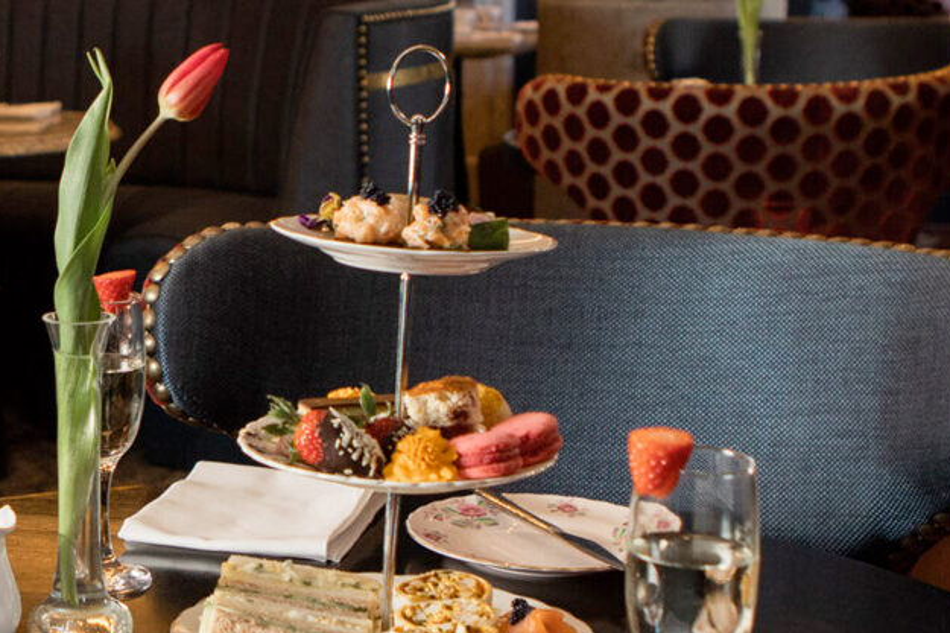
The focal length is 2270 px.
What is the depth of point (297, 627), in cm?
137.1
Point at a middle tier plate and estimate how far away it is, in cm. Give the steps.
Position in the image: (377, 484)
Edge pixels: (237, 445), (551, 466)
Size in the image = sqrt((551 - 237)^2 + (466 - 445)^2) = 315 px
Physical size: about 19.2 cm
Distance from the camera = focal length * physical size / size in the image = 2270 * 19.2 / 315 = 138.4 cm
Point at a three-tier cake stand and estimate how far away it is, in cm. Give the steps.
Position in the image: (406, 273)
Edge pixels: (383, 624), (429, 49)
Size in the image = sqrt((429 - 383)^2 + (624 - 49)^2) = 577 px
Physical size: about 36.0 cm
Distance from the camera = focal length * physical size / size in the image = 2270 * 36.0 / 577 = 141.6 cm
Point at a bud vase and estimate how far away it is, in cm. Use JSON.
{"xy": [79, 504], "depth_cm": 142.7}
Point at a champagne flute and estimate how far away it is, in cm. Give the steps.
Position in the image: (122, 431)
Edge pixels: (116, 595), (131, 294)
Size in the image = sqrt((131 - 116)^2 + (595 - 294)^2) = 301 px
Physical size: about 20.7 cm
Distance from the camera = focal length * physical size / size in the image = 2270 * 20.7 / 301 = 156.1 cm
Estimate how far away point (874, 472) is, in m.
1.889
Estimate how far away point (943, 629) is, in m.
1.501
